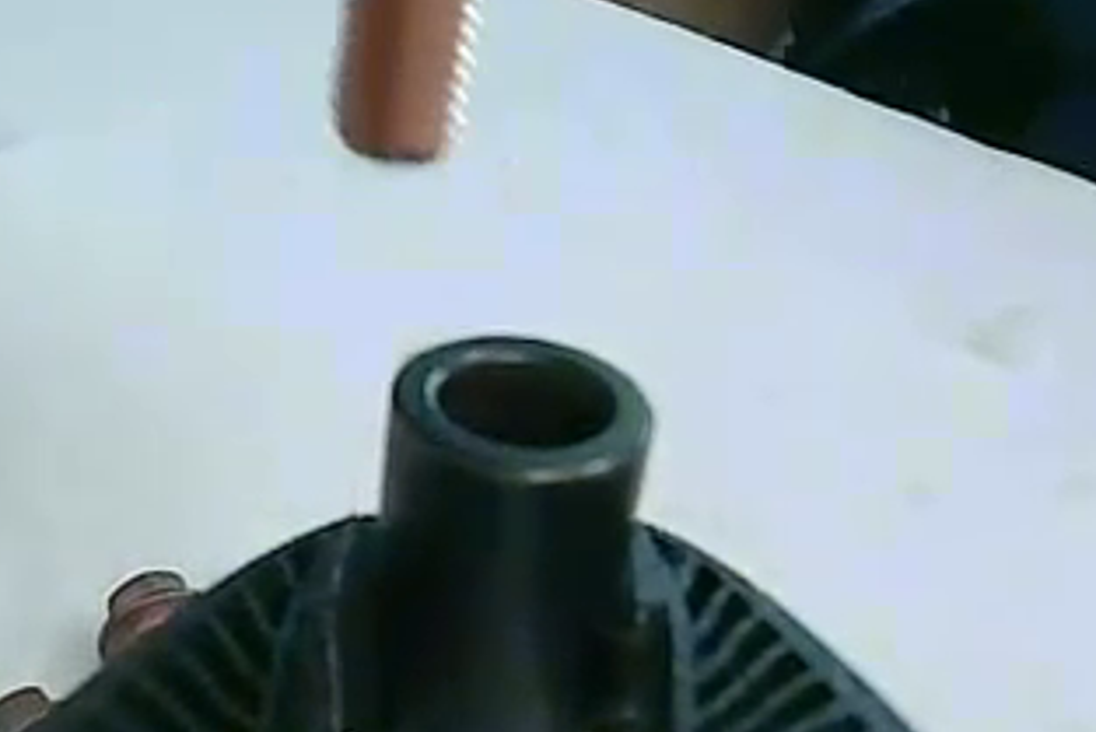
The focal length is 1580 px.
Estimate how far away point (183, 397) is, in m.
0.32
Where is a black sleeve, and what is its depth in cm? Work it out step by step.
Location: (509, 572)
Edge pixels: (376, 570), (627, 621)
Size in pixels = √((627 - 376)² + (621 - 570)²) = 256 px
Physical size ≈ 2.0 cm
Distance from the camera = focal length · physical size / size in pixels = 1580 · 2.0 / 256 = 12.3 cm
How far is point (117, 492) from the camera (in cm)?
29.6
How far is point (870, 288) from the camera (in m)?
0.38
